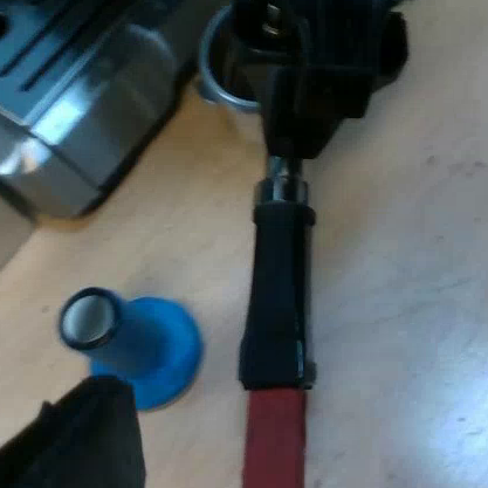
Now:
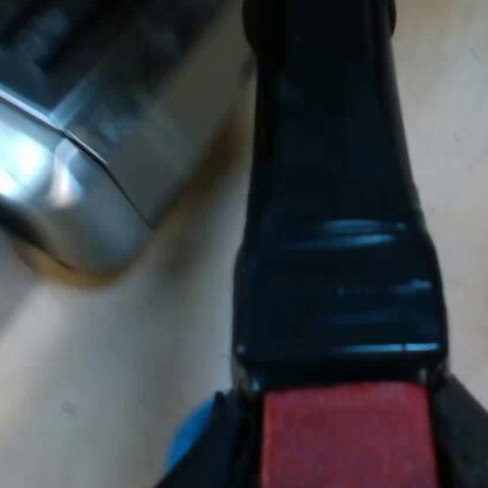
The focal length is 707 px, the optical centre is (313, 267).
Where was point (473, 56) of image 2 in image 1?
hidden
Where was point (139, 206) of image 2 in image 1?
[89, 177]
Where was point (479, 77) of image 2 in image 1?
hidden
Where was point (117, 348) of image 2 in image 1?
[80, 272]
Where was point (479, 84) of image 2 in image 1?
hidden
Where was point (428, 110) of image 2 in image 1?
hidden
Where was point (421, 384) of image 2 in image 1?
on the gripper
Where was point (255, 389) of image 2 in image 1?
on the gripper
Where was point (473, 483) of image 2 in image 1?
on the gripper
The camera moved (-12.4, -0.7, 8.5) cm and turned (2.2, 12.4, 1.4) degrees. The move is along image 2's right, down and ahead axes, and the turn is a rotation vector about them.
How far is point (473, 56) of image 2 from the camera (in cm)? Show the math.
In image 1: hidden, so can't triangulate
Estimated depth ≈ 29.5 cm
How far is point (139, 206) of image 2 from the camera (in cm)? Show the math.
In image 1: (89, 177)
Lens distortion: small
Corrected for the turn = (89, 177) rotated by (-2.2, -12.4, -1.4) degrees = (-96, 205)
Parallax in x = -96 - 139 = -235 px
Pixels from centre = -96 - 313 = -409 px
Depth = (focal length × move right - pixels from centre × move ahead) / parallax = (707 × (-12.4) - (-409) × 8.5) / (-235) = (-8766.8 - (-3476.5)) / (-235) = -5290.3 / (-235) = 22.5 cm
